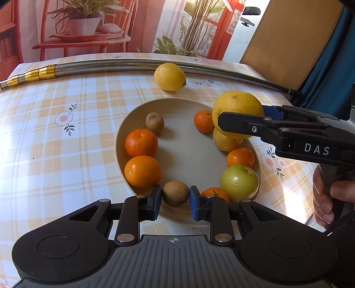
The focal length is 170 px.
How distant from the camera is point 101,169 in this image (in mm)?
184

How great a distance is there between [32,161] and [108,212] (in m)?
0.165

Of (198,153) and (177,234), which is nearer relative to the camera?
(177,234)

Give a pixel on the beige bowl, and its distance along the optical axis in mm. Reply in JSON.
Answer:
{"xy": [121, 142], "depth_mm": 186}

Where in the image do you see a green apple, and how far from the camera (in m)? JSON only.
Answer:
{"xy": [239, 181], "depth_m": 0.170}

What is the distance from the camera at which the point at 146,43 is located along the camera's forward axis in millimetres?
652

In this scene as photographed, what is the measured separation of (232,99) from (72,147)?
201 mm

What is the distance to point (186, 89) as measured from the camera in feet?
1.124

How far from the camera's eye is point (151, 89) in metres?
0.307

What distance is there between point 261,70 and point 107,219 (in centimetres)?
83.6

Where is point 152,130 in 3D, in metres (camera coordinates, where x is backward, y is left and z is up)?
(-0.218, 0.028, 0.026)

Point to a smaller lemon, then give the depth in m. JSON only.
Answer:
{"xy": [170, 77], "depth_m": 0.282}

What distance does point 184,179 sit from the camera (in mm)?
200

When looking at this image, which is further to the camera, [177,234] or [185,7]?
[185,7]

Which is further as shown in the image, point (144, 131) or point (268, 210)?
point (144, 131)

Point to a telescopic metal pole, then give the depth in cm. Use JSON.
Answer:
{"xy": [100, 66], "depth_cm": 29.2}

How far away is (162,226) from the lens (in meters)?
0.163

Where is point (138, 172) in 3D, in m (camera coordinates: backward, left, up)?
(-0.153, 0.034, -0.022)

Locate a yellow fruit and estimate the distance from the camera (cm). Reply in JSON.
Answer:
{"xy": [225, 142], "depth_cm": 21.7}

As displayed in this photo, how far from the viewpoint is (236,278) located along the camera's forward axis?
38mm

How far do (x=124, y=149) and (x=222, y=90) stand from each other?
305 millimetres

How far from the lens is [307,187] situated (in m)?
0.260

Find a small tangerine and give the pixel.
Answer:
(215, 193)
